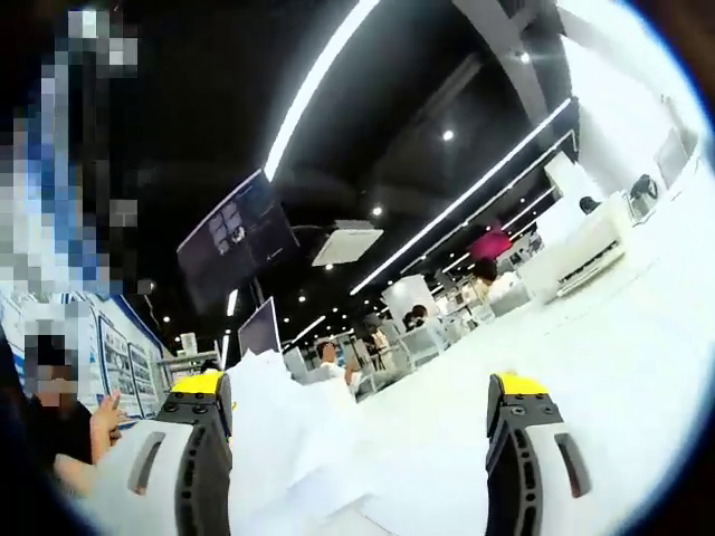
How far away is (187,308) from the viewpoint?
3.495 metres

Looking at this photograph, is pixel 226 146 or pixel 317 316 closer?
pixel 226 146

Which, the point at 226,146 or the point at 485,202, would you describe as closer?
the point at 226,146

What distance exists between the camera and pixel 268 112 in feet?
5.355

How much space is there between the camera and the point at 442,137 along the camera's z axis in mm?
2583

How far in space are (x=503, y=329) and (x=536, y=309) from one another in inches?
4.94

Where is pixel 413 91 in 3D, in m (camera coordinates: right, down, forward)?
(0.582, -1.883, 1.878)

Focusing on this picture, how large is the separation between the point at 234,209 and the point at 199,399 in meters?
0.869

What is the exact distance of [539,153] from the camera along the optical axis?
338.4cm

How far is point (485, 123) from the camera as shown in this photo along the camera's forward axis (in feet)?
8.087

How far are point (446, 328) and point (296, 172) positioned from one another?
9.107 feet

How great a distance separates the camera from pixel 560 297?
0.481 meters

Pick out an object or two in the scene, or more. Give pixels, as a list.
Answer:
- papers [285,436]
- white tabletop [603,369]

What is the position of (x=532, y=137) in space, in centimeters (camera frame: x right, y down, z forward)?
(301.8, -231.6, 274.6)

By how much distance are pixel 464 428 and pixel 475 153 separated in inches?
150.37

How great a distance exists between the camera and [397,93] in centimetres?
187.0

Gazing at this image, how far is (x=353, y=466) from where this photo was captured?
19.4cm

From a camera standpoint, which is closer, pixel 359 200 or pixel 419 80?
pixel 419 80
